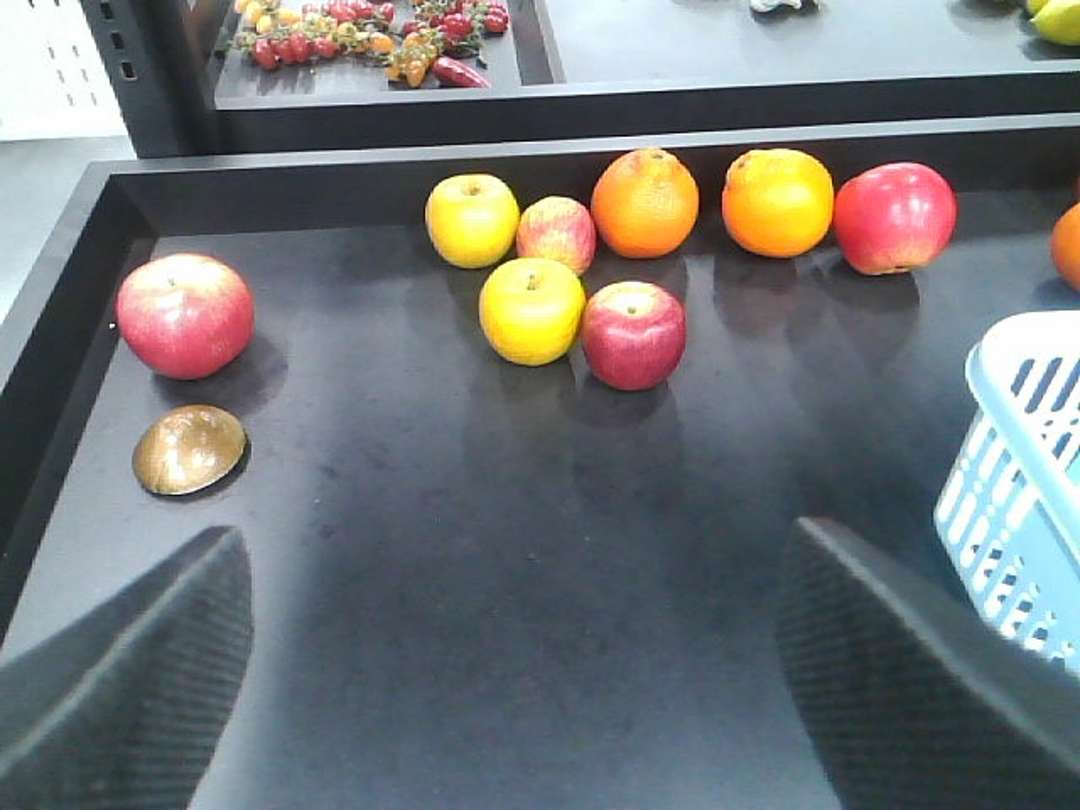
Which way, right or left, should the robot turn its wrist to bring the basket at 1006,515 to the middle of the picture?
right
Was the camera aimed too far right to have the basket at 1006,515 centred?
no
